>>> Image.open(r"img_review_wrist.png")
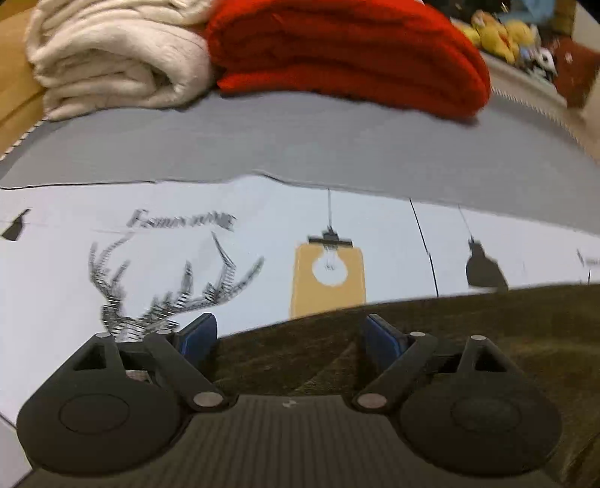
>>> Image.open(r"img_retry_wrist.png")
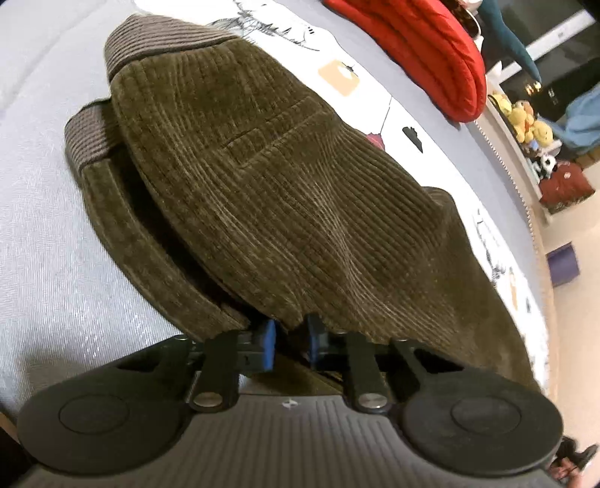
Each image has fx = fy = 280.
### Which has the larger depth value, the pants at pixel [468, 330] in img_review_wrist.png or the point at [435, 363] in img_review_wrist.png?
pants at pixel [468, 330] in img_review_wrist.png

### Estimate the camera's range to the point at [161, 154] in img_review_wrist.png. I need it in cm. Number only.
37.5

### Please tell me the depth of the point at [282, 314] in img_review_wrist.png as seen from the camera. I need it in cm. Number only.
21.7

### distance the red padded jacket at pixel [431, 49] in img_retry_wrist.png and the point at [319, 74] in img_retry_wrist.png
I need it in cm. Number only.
51.8

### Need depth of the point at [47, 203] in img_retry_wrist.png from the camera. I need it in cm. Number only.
10.6

